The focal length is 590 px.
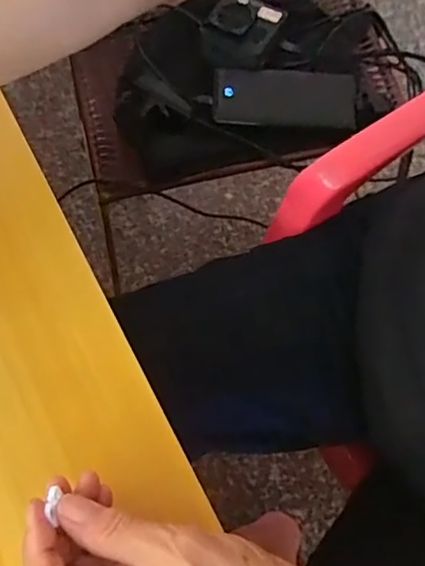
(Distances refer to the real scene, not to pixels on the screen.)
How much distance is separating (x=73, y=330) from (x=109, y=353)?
1.08 inches

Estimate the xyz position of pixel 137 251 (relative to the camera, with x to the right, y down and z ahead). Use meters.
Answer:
(-0.126, -0.050, 0.959)

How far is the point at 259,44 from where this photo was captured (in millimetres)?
652

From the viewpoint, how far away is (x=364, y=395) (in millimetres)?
459

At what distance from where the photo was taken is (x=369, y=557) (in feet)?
1.607

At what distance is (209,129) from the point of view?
634 mm

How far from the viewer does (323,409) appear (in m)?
0.466

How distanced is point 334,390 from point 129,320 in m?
0.169

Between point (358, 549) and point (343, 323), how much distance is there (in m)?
0.198

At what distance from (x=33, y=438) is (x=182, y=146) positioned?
38.0 centimetres

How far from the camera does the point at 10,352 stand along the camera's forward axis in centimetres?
35.6

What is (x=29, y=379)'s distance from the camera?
35.4 cm

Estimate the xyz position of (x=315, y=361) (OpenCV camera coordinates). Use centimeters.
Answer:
(7.9, 6.2, 46.2)

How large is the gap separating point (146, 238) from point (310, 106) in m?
0.401

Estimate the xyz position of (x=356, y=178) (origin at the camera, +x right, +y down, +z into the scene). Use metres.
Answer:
(0.111, -0.082, 0.473)

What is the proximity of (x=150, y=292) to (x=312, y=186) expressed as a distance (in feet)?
0.513

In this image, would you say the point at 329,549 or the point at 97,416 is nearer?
the point at 97,416

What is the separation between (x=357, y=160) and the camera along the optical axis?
0.473 meters

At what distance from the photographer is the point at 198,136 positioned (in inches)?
24.86
